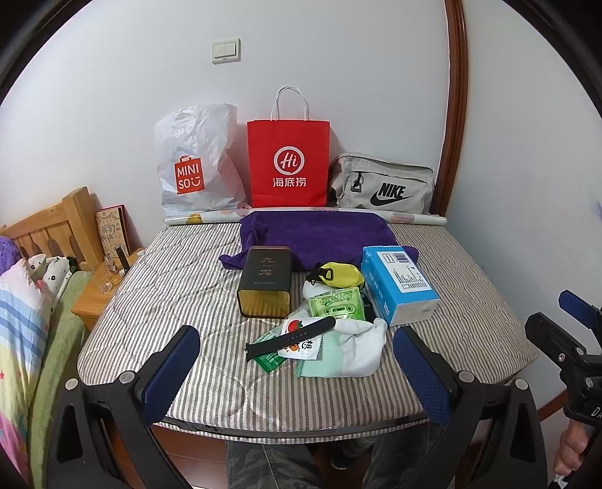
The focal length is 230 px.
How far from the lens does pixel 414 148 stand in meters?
0.700

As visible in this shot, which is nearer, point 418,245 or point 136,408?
point 136,408

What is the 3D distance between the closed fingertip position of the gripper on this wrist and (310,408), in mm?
188

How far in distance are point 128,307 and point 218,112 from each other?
52.1 cm

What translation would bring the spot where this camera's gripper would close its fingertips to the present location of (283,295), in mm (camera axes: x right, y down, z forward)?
(-21, 15, 201)

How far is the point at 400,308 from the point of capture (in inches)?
12.54

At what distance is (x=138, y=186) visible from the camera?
2.252ft

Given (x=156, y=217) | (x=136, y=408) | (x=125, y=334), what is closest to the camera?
(x=136, y=408)

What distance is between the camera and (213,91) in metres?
0.541

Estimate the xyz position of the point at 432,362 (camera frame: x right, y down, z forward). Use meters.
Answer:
(0.053, 0.040, 0.073)

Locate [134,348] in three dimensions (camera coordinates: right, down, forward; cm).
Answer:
(-26.5, 14.2, 28.6)

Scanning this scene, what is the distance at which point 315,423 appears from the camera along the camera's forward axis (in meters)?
0.228

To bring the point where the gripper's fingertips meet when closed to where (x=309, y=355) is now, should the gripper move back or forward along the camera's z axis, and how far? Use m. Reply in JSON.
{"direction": "forward", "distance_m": 0.152}

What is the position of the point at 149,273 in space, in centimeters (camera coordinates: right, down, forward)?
(-33.0, 2.9, 44.0)

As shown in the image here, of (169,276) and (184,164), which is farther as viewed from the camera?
(184,164)

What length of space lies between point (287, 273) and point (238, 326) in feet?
0.373

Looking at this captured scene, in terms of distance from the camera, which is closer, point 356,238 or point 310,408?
point 310,408

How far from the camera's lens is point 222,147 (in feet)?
1.751

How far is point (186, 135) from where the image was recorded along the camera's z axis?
1.634 feet

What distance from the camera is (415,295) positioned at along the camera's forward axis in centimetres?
32.5

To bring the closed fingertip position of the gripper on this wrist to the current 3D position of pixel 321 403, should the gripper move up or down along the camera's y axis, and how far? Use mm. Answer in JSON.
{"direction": "down", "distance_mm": 145}

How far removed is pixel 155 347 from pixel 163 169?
1.641 ft

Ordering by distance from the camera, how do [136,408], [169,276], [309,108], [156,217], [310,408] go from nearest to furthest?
[136,408] < [310,408] < [169,276] < [309,108] < [156,217]

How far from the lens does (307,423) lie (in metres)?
0.228

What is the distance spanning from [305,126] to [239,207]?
0.300m

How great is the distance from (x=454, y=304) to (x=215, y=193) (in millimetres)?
639

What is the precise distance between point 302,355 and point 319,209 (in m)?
0.431
